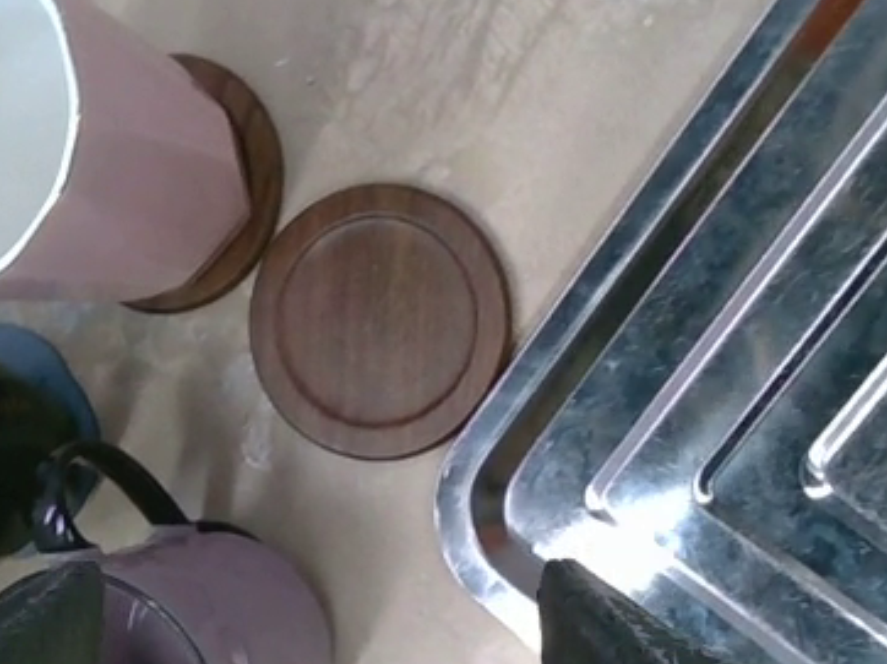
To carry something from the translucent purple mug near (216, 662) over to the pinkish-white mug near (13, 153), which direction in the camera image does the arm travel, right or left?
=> left
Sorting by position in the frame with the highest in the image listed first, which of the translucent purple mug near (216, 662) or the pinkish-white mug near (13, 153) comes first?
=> the pinkish-white mug
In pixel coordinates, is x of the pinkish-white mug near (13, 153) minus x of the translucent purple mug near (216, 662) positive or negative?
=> negative
